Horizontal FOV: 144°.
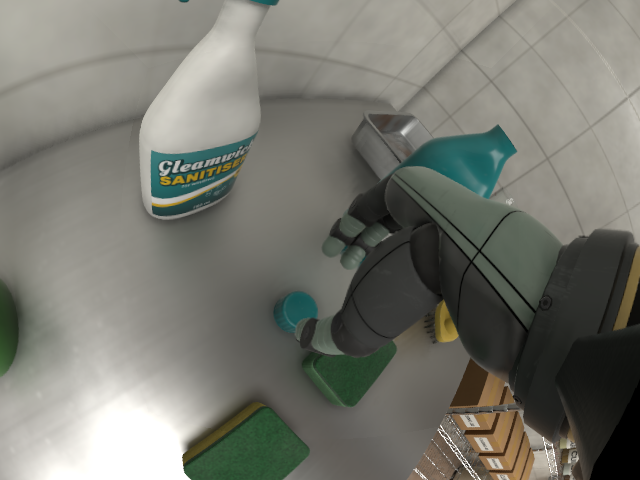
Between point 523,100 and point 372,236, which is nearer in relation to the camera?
point 372,236

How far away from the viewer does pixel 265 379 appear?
21.0 centimetres

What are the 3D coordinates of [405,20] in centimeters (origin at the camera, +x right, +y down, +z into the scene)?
(17.1, -43.9, 35.3)

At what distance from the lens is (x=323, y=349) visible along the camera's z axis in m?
0.137

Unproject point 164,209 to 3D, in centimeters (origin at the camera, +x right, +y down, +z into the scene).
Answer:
(-14.4, -2.8, 20.3)

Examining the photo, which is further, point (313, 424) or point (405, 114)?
point (405, 114)

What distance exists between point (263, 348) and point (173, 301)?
3.74 inches

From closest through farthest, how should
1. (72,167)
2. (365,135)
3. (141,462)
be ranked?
(141,462) → (72,167) → (365,135)

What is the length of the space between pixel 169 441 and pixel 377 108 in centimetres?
78.2

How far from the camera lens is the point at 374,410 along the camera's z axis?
24.8 cm

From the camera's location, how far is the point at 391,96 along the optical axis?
0.676 metres

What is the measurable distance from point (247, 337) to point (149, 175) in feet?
0.546

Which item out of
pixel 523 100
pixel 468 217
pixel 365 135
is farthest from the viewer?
pixel 523 100

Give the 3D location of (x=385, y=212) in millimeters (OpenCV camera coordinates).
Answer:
(45, -19, 170)

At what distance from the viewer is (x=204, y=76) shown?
11.9 cm

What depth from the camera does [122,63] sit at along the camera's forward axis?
167 mm

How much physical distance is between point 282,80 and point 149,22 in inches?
10.13

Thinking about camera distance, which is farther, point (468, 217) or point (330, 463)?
point (330, 463)

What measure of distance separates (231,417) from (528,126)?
0.960 meters

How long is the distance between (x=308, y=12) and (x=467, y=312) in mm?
394

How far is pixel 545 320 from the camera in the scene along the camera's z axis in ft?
0.136

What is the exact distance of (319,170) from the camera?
1.235 feet

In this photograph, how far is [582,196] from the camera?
487 mm
